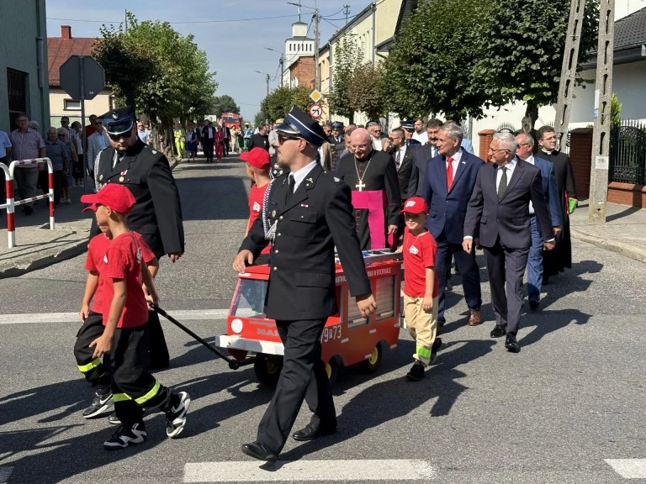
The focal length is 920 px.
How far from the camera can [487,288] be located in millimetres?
11172

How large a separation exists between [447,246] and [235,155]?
53.2m

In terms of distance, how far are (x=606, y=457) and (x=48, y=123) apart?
21016 millimetres

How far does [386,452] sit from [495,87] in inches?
690

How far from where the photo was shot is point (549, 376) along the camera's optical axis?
708 centimetres

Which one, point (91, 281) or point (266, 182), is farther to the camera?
point (266, 182)

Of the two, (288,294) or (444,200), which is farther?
(444,200)

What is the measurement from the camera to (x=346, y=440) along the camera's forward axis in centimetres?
550

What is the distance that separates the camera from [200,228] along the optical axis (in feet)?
55.2

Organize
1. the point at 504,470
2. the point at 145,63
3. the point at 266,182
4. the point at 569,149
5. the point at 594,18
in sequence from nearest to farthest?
the point at 504,470 < the point at 266,182 < the point at 594,18 < the point at 569,149 < the point at 145,63

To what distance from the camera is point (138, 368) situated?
530 centimetres

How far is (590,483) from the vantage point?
481 centimetres

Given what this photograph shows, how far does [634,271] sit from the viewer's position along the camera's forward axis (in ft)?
40.5

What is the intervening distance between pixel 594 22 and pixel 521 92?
2.21 metres

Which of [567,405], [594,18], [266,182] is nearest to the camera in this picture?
[567,405]

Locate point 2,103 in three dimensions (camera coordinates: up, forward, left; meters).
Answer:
(2.95, 19.70, 6.84)

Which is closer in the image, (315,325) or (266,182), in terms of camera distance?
(315,325)

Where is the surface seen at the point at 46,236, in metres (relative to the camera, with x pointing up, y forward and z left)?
(0.08, 14.33, 4.29)

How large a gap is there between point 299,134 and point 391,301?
2.46 m

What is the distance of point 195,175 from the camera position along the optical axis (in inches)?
1377

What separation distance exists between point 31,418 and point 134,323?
3.99 feet

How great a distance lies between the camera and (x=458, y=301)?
1030 cm

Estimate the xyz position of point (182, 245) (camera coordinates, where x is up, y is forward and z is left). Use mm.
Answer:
(-27, 6555, 1000)
